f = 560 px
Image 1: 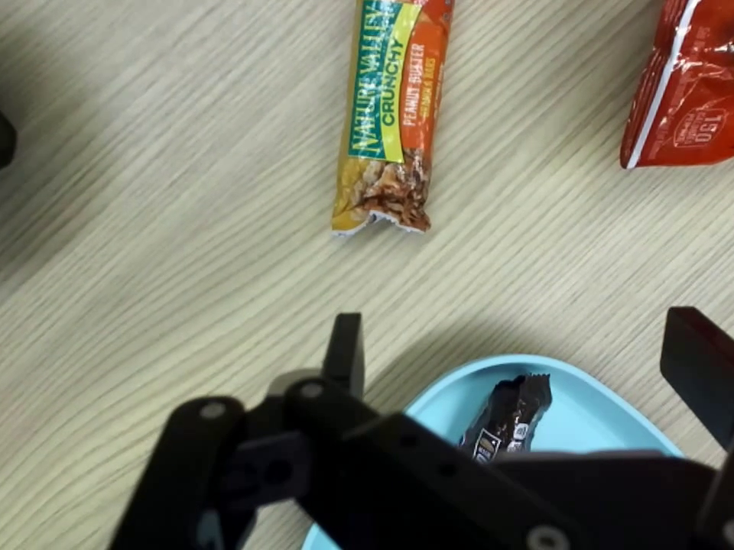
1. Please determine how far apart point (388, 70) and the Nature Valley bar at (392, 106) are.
distance from point (388, 70) to the Nature Valley bar at (392, 106) is roughly 0.015 m
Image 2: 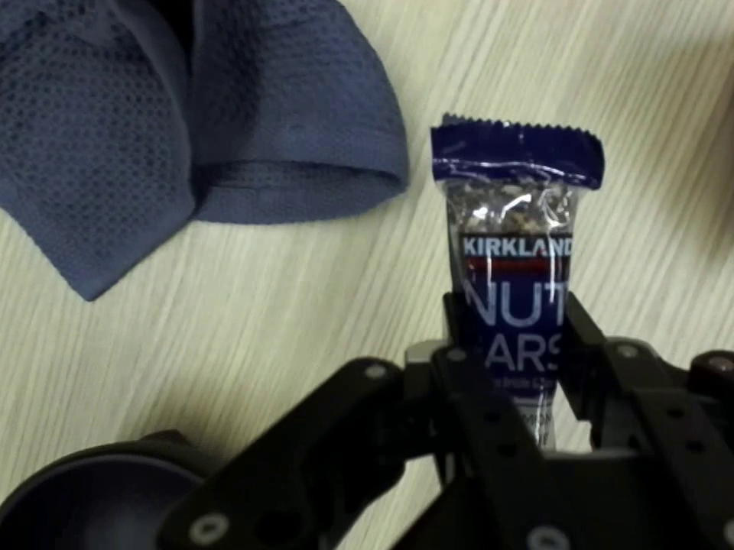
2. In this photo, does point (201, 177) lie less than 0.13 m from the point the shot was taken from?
no
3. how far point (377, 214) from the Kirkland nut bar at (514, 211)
The estimated distance from the Kirkland nut bar at (514, 211) to point (377, 214) is 0.139 m.
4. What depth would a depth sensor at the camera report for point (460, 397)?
The distance from the camera to point (460, 397) comes out to 0.103 m.
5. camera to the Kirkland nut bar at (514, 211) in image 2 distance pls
The scene depth at the Kirkland nut bar at (514, 211) in image 2 is 0.139 m.
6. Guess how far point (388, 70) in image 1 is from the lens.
The image puts point (388, 70) in image 1 at a depth of 0.235 m.
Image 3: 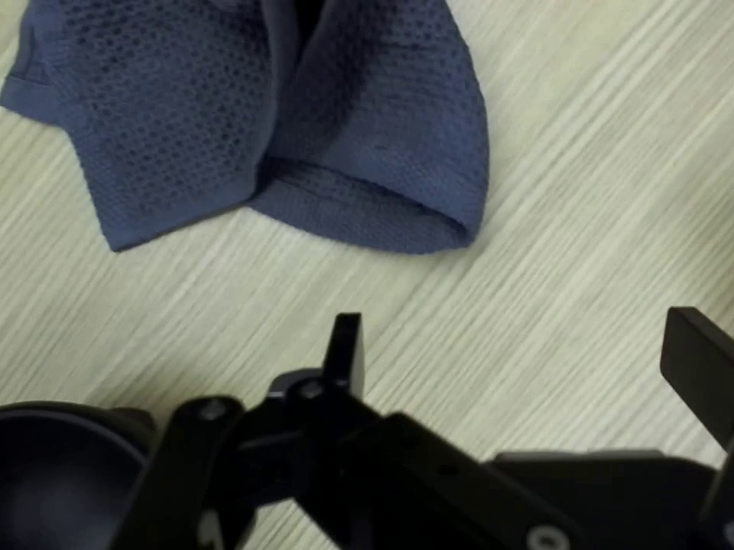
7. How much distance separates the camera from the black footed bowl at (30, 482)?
The distance between the lens and the black footed bowl at (30, 482) is 0.254 m.
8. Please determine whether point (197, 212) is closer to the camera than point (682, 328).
no
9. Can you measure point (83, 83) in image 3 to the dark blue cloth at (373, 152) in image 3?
Taking depth into account, point (83, 83) in image 3 and the dark blue cloth at (373, 152) in image 3 are 0.135 m apart.
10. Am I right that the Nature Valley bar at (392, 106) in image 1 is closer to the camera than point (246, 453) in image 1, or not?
no
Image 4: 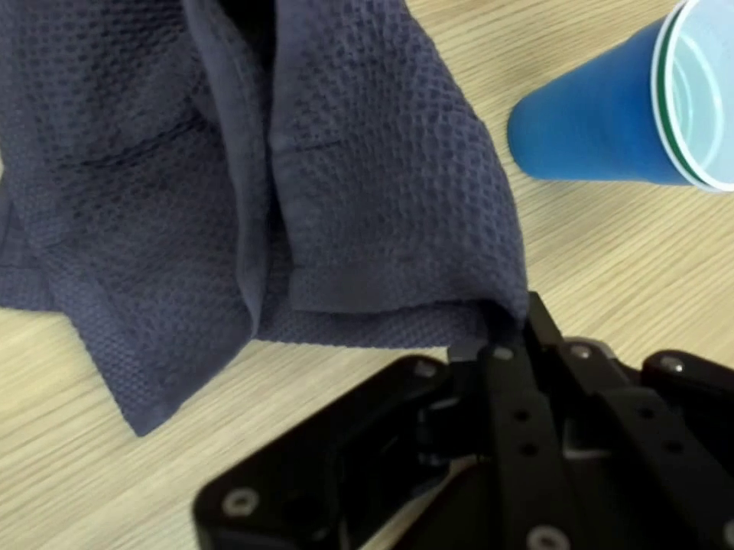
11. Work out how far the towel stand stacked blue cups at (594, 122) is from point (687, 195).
As the crow flies, the towel stand stacked blue cups at (594, 122) to point (687, 195) is 0.202 m.
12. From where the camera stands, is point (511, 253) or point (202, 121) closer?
Looking at point (511, 253) and point (202, 121), the camera sits closer to point (511, 253).
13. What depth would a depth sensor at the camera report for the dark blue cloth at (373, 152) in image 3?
The estimated depth of the dark blue cloth at (373, 152) in image 3 from the camera is 0.236 m.
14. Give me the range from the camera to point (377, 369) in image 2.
The camera sees point (377, 369) in image 2 at a depth of 0.123 m.
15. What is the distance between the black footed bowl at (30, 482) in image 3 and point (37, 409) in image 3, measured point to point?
The segment joining the black footed bowl at (30, 482) in image 3 and point (37, 409) in image 3 has a length of 0.065 m.
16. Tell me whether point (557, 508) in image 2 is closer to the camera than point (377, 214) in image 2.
yes
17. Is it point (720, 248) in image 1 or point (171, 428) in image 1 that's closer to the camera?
Measured from the camera, the closer of point (720, 248) in image 1 and point (171, 428) in image 1 is point (171, 428) in image 1.
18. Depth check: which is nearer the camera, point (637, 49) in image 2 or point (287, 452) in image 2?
Of point (287, 452) in image 2 and point (637, 49) in image 2, the one nearer the lens is point (287, 452) in image 2.
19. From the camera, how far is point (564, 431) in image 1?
The distance between the lens and point (564, 431) in image 1 is 0.285 m.
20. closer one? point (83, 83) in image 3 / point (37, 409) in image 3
Between point (37, 409) in image 3 and point (83, 83) in image 3, the nearer to the camera turns out to be point (37, 409) in image 3.
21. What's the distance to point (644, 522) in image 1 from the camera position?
Measured from the camera, point (644, 522) in image 1 is 0.077 m away.
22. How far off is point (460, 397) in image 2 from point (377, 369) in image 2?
The distance from point (377, 369) in image 2 to point (460, 397) in image 2 is 0.025 m.
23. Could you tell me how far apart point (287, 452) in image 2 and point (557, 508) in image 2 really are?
The 3D distance between point (287, 452) in image 2 and point (557, 508) in image 2 comes to 0.045 m.
